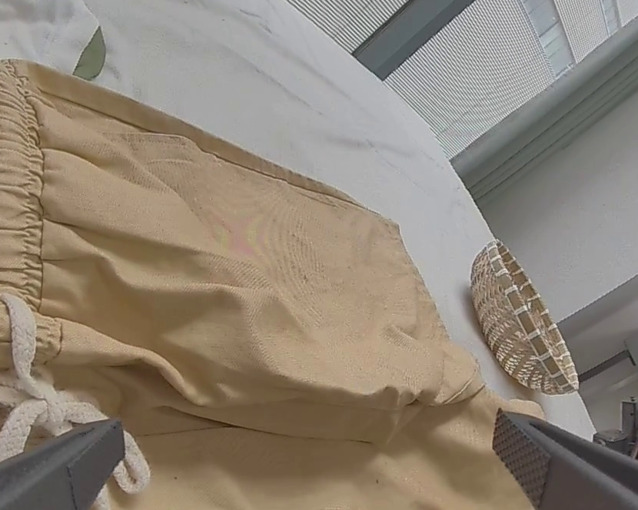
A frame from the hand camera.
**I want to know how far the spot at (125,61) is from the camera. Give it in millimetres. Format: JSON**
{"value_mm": 290}

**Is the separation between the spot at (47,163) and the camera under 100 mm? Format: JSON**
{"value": false}

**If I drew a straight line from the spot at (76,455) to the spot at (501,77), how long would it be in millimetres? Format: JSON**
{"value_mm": 1880}

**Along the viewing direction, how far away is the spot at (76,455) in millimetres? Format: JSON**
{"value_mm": 70}

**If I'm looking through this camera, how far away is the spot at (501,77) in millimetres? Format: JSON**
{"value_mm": 1545}

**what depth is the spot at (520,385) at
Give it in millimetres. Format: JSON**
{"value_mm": 563}

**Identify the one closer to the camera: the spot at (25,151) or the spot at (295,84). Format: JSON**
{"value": "spot at (25,151)"}

